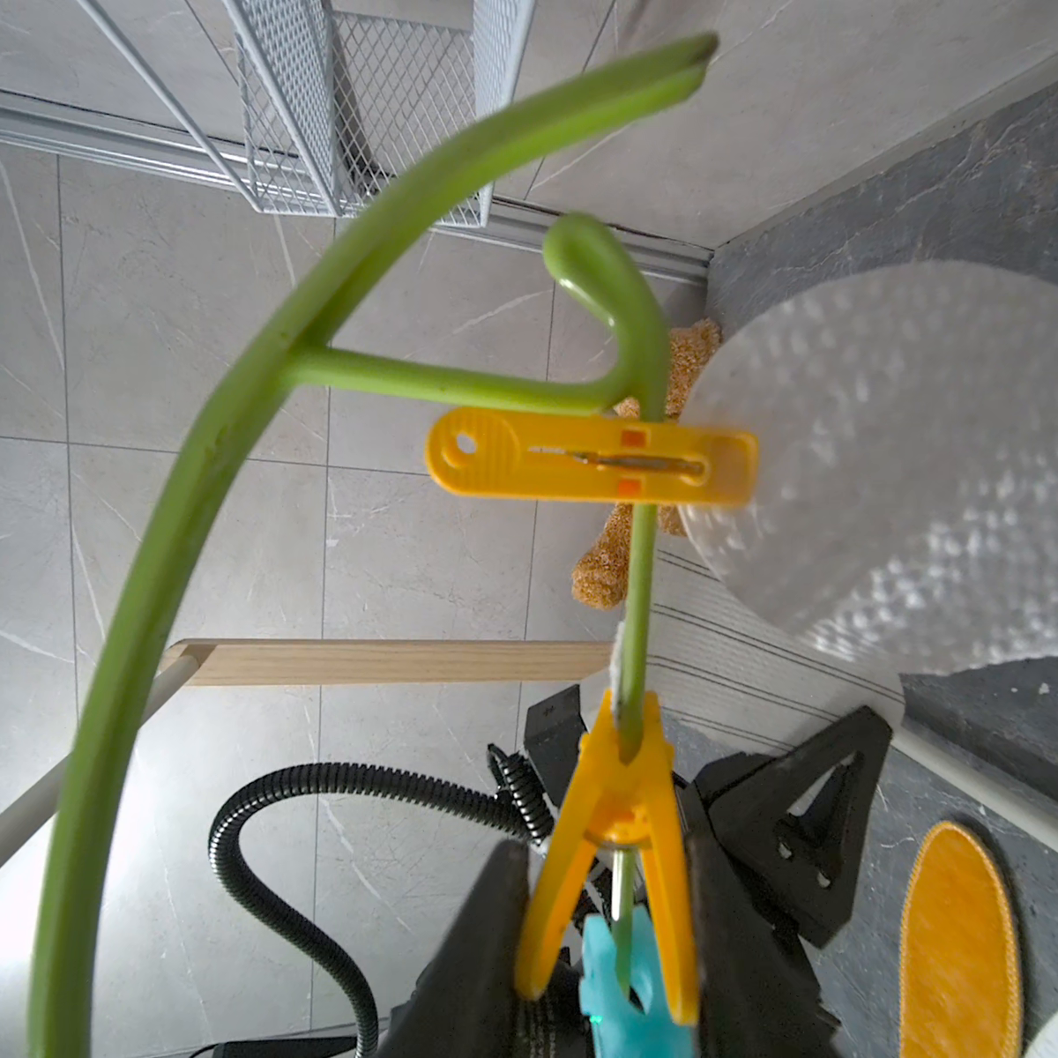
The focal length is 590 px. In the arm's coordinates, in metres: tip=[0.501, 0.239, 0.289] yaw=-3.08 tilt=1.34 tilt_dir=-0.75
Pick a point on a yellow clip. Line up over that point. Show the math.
Yellow clip: at (611, 805)
Spot straight below the gripper: (618, 868)
Error right in the picture ~ -0.012 m
Error up in the picture ~ 0.008 m
Picture right, in the arm's axes = (cos(yaw), sin(yaw)) = (cos(-3.08), sin(-3.08)) = (-0.998, -0.062)
Picture up, in the arm's axes = (-sin(yaw), cos(yaw)) = (0.062, -0.998)
Move = error right * picture right + error up * picture up = -0.012 * (-0.998, -0.062) + 0.008 * (0.062, -0.998) = (0.012, -0.007) m
Goal = tip + move = (0.501, 0.239) + (0.012, -0.007) = (0.513, 0.232) m
Distance to move = sqrt(0.012**2 + (-0.007)**2) = 0.014 m
Lined up already (within 0.02 m)? 0.014 < 0.02, so yes
